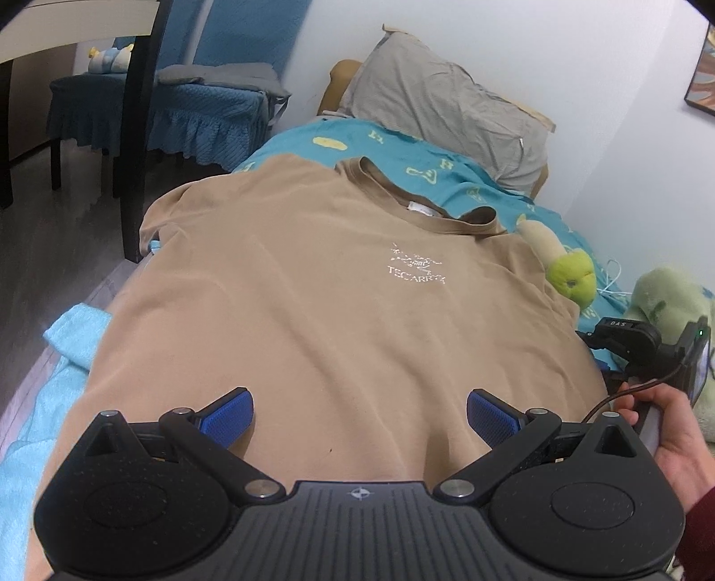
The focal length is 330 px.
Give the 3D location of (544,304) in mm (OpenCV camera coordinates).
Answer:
(240, -10, 385)

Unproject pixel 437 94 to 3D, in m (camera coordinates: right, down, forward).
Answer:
(0.236, -0.667, 0.842)

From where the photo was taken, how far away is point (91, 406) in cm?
13.4

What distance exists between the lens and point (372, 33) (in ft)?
2.953

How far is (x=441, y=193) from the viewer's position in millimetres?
614

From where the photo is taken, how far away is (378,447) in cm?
18.4

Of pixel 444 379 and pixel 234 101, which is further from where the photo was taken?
pixel 234 101

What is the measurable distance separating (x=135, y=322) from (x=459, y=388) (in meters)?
0.236

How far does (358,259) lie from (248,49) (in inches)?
45.40

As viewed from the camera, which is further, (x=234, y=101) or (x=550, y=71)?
(x=550, y=71)

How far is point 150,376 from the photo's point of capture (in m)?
0.164

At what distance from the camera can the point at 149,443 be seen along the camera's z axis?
3.06 inches

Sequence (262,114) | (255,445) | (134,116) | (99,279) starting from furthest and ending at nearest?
(262,114), (99,279), (134,116), (255,445)

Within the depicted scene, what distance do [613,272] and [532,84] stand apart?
772mm

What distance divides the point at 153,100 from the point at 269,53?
502 mm

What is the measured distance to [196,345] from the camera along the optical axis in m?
0.192

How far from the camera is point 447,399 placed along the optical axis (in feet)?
0.732

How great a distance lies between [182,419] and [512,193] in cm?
108.0

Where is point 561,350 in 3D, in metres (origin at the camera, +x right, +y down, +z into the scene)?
(0.237, 0.045, 0.338)

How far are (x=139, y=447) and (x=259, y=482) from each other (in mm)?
36

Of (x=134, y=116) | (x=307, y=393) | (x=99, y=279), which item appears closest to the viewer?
(x=307, y=393)

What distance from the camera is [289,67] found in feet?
3.281

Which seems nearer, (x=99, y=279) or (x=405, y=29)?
(x=99, y=279)
